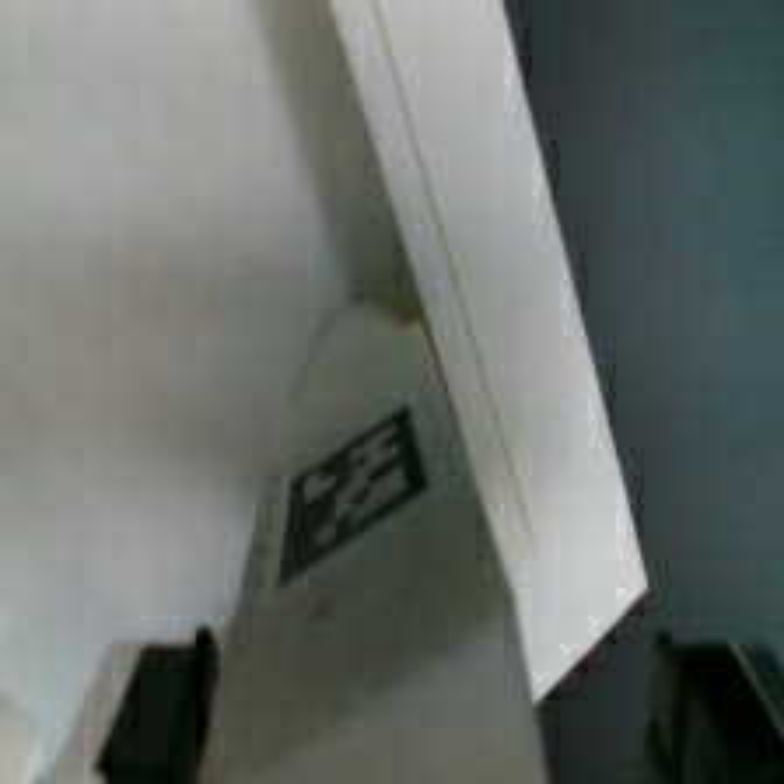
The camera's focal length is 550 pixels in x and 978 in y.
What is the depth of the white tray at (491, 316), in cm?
10.5
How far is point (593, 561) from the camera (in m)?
0.12
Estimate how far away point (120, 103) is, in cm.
12.0
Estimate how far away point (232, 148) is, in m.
0.12
